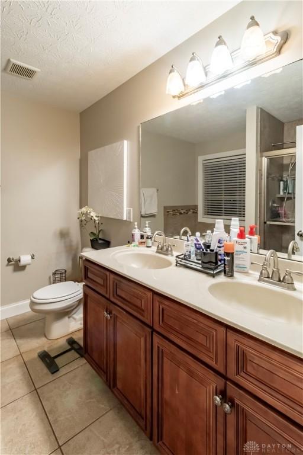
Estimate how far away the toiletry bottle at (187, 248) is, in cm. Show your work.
Edge pixels: (187, 234), (187, 258)
True span ≈ 15.7 cm
Span in the image = 258 − 234 = 24 px
Focal length ≈ 220 px
Distance = focal length × true span / span in the image = 220 × 15.7 / 24 = 143.9 cm
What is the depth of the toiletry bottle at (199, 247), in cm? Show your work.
Edge pixels: (198, 232), (200, 260)
True span ≈ 17.0 cm
Span in the image = √((200 − 198)² + (260 − 232)²) = 28 px
Distance = focal length × true span / span in the image = 220 × 17.0 / 28 = 133.6 cm
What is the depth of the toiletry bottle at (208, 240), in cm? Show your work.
Edge pixels: (209, 230), (206, 249)
True span ≈ 12.3 cm
Span in the image = √((209 − 206)² + (249 − 230)²) = 19 px
Distance = focal length × true span / span in the image = 220 × 12.3 / 19 = 142.4 cm
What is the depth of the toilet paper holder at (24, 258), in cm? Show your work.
Edge pixels: (7, 262), (34, 257)
True span ≈ 30.7 cm
Span in the image = √((34 − 7)² + (262 − 257)²) = 27 px
Distance = focal length × true span / span in the image = 220 × 30.7 / 27 = 250.1 cm
